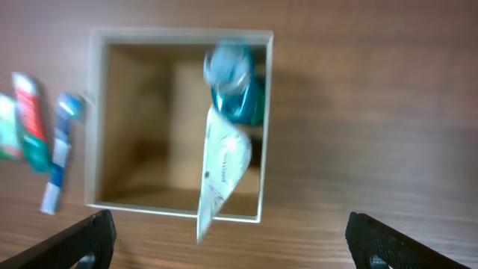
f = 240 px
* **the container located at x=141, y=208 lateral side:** Left
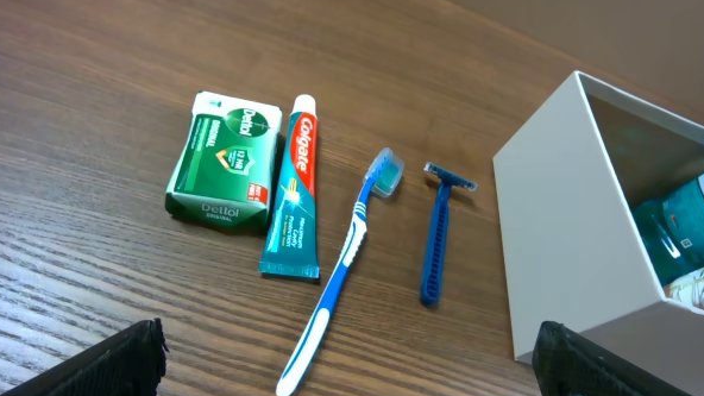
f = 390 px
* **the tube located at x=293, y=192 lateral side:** Left
